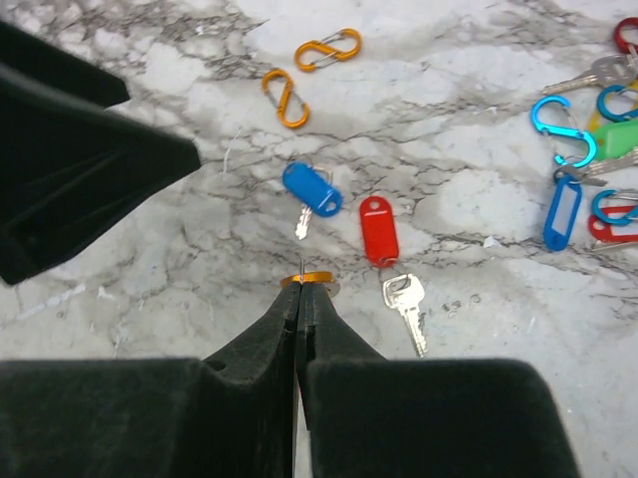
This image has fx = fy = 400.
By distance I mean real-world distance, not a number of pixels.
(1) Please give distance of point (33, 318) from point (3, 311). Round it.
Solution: The direct distance between point (33, 318) and point (3, 311) works out to 3 centimeters.
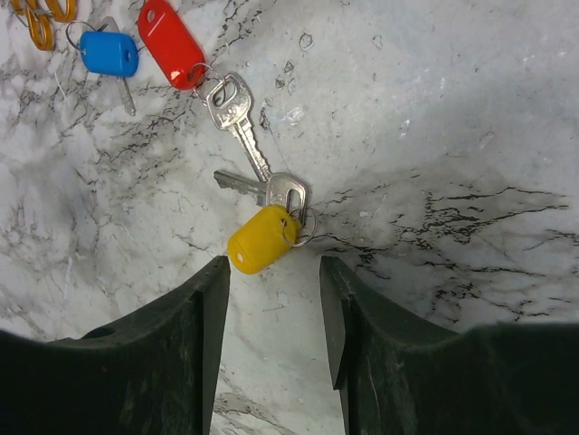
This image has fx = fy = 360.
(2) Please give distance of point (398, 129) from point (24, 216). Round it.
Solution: The direct distance between point (398, 129) and point (24, 216) works out to 37 centimeters.
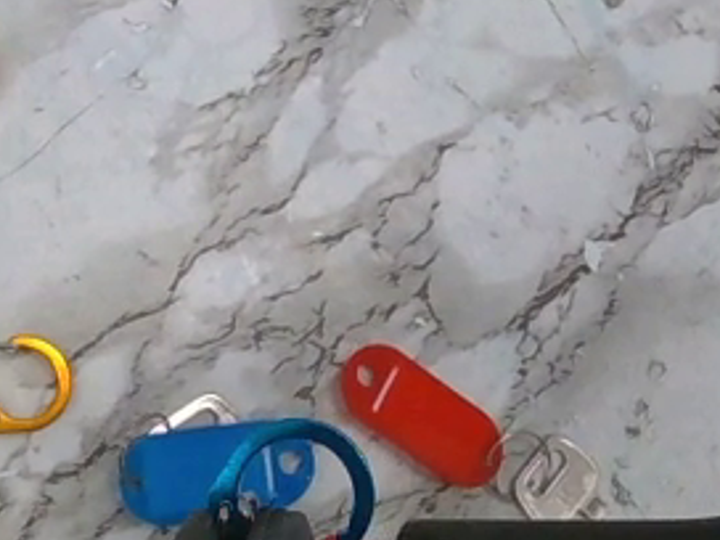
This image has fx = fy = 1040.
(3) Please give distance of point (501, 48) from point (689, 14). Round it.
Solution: The direct distance between point (501, 48) and point (689, 14) works out to 6 centimeters.
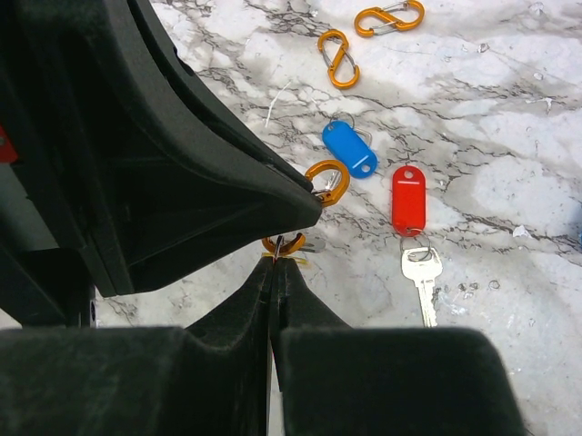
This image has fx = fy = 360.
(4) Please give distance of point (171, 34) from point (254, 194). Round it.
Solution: The direct distance between point (171, 34) and point (254, 194) works out to 27 centimeters.
